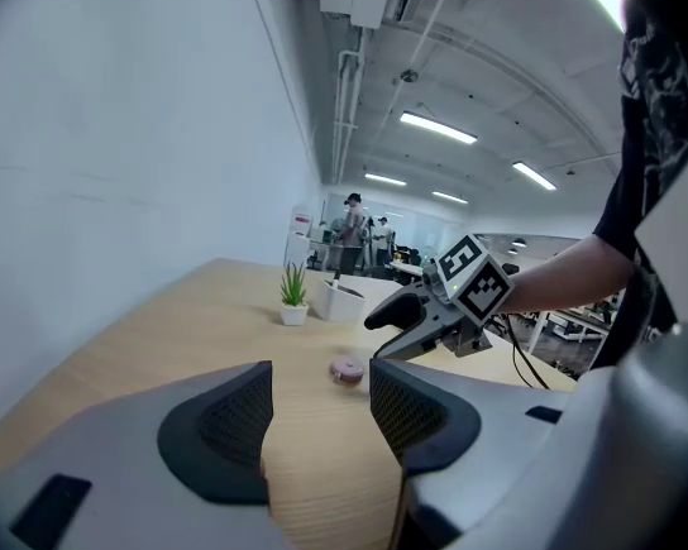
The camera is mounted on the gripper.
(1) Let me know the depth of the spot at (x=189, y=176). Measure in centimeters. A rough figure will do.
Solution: 54 centimeters
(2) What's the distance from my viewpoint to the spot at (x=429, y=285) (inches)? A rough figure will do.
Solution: 10 inches
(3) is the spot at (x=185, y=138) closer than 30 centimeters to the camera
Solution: no
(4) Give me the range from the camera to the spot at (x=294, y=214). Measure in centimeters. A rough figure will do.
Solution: 258 centimeters
